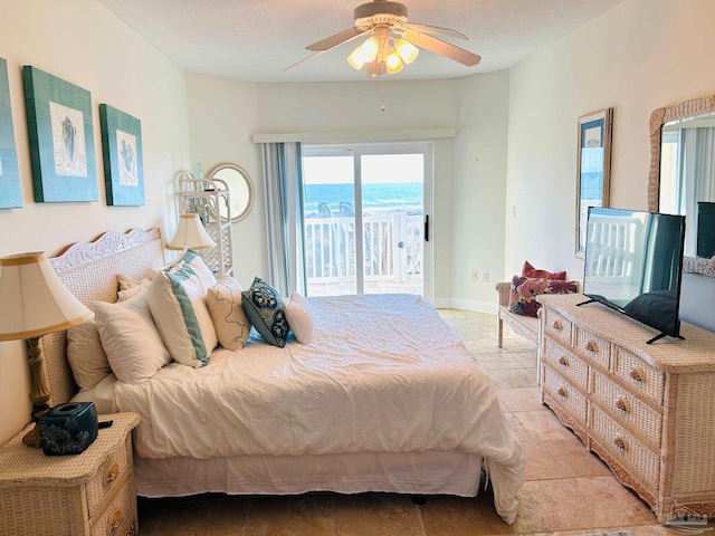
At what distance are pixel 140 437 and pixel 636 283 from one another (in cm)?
248

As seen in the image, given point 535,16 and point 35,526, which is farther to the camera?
point 535,16

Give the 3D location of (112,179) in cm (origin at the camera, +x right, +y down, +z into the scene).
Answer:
(-149, -54, 297)

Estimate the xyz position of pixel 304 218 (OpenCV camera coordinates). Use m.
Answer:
(-0.60, -0.56, 5.52)

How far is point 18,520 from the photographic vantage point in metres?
1.68

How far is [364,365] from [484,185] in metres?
3.63

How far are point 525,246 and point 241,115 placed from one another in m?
3.25

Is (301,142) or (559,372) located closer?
(559,372)

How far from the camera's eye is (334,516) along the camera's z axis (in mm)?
2244

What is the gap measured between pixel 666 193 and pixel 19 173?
3224 mm

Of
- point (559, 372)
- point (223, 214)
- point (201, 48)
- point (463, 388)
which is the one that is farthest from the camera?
point (223, 214)

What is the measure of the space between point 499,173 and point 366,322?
2.99 meters

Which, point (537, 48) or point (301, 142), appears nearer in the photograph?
point (537, 48)

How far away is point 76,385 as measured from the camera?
232 centimetres

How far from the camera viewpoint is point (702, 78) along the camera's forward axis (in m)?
2.47

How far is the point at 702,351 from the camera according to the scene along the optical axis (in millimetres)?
2084

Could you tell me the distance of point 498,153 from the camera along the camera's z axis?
207 inches

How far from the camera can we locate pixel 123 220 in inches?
126

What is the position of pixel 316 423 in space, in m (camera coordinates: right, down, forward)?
(-0.18, 0.69, 2.16)

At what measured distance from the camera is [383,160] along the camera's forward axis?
18.4 ft

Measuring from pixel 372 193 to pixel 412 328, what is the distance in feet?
9.95

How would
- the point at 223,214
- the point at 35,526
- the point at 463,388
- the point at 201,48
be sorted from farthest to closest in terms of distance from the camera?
the point at 223,214
the point at 201,48
the point at 463,388
the point at 35,526

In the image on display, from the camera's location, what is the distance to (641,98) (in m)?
2.99
